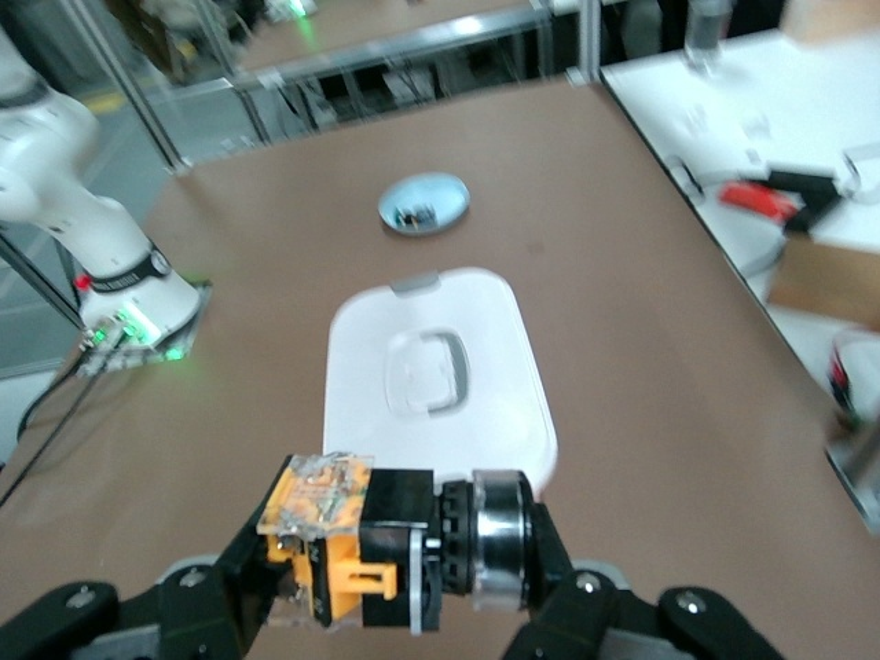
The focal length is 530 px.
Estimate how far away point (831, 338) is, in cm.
70.8
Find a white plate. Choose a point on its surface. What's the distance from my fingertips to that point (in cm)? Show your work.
Where the fingertips would meet: at (408, 526), depth ≈ 16.4 cm
White plate: at (426, 202), depth ≈ 108.5 cm
Ahead = object depth - fingertip depth = 108.5 - 16.4 = 92.1 cm
Right of the fingertips ≈ -2.3 cm
Down from the fingertips ≈ -32.3 cm
Distance = sqrt(ahead^2 + right^2 + down^2) = sqrt(92.1^2 + (-2.3)^2 + (-32.3)^2) = 97.6 cm
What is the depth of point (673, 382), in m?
0.708
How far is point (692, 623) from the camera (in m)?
0.097
